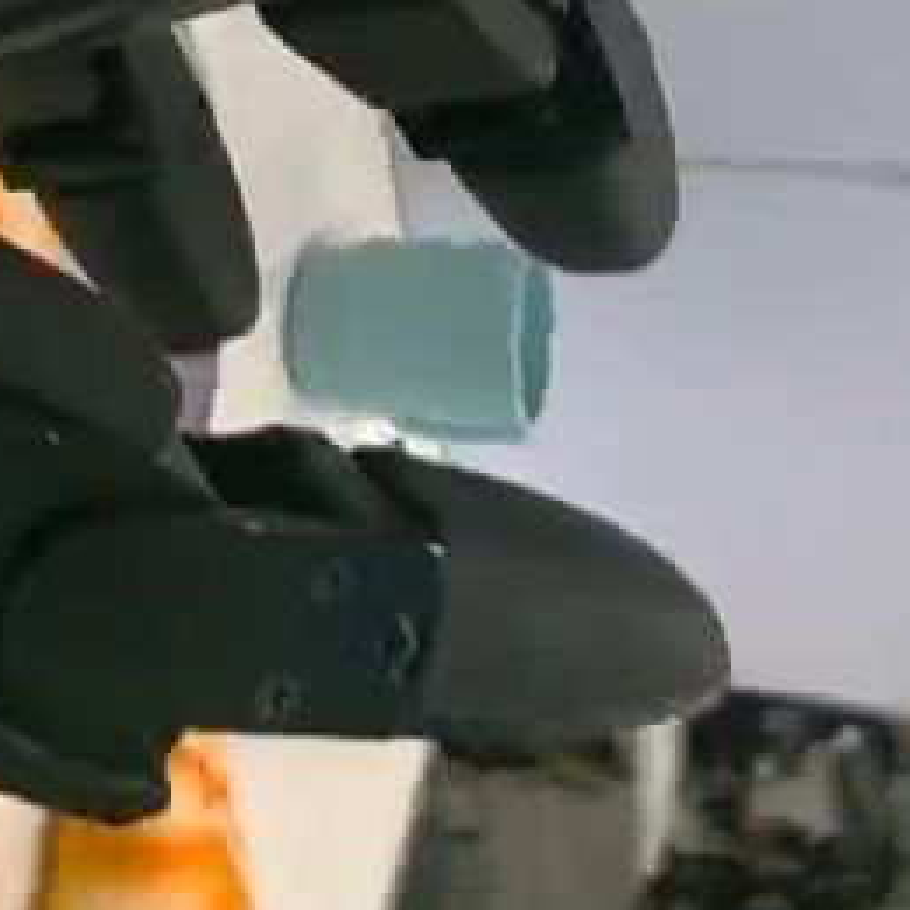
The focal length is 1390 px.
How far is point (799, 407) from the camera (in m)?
0.66
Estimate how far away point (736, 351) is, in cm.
65.0
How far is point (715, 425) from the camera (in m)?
0.68
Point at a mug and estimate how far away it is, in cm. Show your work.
Pixel: (418, 334)
Edge pixels: (285, 339), (554, 339)
Apparent size = 554 - 285 = 269 px
True size ≈ 11.0 cm
Depth = focal length * true size / apparent size = 1390 * 11.0 / 269 = 56.8 cm
